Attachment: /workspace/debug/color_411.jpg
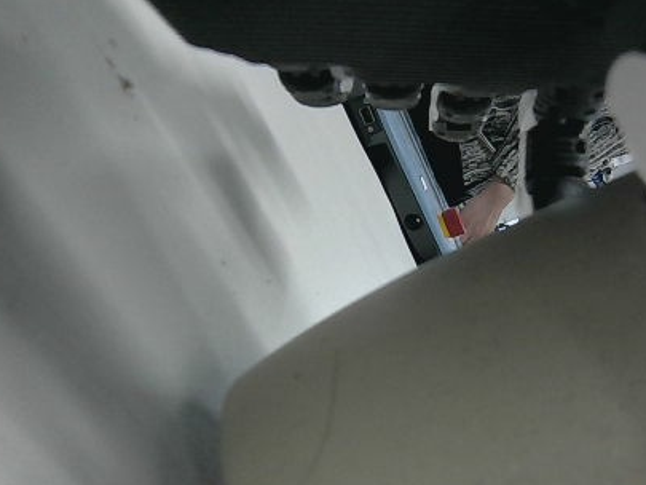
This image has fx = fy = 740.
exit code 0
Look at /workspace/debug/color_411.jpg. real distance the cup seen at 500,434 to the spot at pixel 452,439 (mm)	7
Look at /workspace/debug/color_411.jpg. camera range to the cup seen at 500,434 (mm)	102
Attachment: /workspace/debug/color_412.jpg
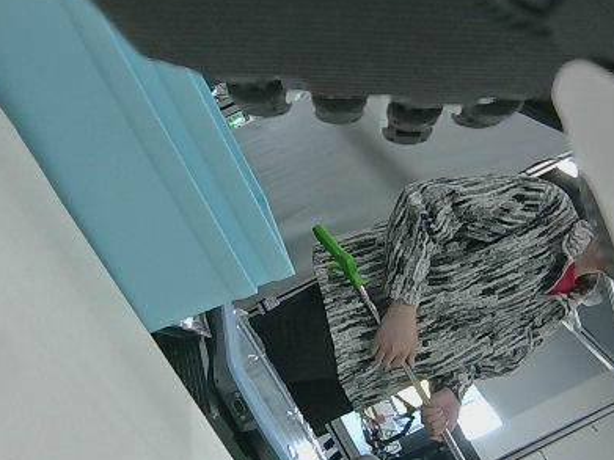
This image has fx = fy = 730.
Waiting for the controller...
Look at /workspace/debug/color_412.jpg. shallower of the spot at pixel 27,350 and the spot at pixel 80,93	spot at pixel 27,350
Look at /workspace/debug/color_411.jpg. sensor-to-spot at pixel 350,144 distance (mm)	498
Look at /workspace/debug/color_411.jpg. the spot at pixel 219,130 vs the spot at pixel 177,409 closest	spot at pixel 177,409
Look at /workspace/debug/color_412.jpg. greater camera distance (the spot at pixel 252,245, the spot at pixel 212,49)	spot at pixel 252,245
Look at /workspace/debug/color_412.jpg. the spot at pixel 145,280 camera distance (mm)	477
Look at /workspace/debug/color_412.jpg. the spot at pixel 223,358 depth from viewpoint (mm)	583
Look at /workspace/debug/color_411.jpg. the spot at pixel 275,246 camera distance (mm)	255
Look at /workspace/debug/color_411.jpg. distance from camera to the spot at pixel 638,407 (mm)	94
